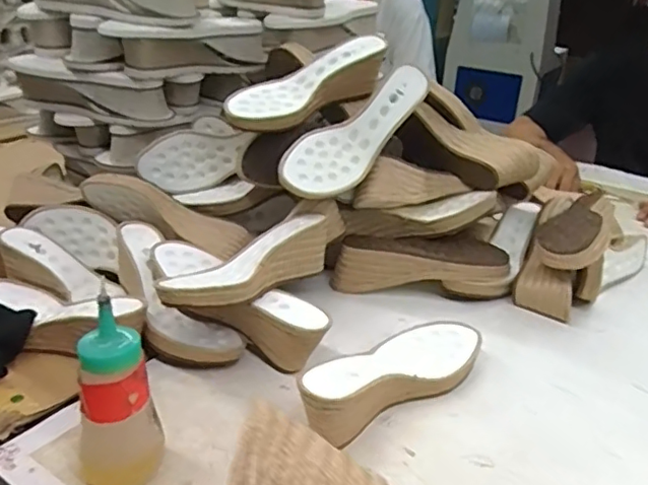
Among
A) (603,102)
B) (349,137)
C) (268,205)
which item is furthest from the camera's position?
(603,102)

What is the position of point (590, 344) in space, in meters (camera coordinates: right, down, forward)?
(0.307, 0.117, 0.676)

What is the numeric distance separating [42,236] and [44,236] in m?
0.015

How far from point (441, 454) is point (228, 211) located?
1.373ft

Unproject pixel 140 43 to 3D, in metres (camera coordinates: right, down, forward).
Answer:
(-0.243, -0.264, 0.778)

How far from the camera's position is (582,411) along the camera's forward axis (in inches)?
22.62

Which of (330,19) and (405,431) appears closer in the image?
(405,431)

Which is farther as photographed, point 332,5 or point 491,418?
point 332,5

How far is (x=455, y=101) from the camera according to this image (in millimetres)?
792

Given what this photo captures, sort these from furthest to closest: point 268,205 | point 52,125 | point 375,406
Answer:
point 52,125
point 268,205
point 375,406

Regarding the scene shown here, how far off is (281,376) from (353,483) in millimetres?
384

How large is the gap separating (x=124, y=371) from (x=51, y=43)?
61.5cm

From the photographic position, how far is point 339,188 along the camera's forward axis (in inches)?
28.22

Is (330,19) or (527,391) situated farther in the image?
(330,19)

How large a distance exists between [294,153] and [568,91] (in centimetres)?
100.0

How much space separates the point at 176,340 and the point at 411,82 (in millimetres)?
422

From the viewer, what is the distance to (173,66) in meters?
0.812

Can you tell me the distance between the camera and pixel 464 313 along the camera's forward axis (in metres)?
0.723

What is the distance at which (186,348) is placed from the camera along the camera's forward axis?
61.8 centimetres

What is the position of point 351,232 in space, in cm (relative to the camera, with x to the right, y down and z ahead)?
(3.7, -1.3, 78.2)

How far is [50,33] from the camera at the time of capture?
2.774 ft

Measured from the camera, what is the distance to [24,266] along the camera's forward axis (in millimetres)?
726

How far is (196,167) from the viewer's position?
0.811 metres
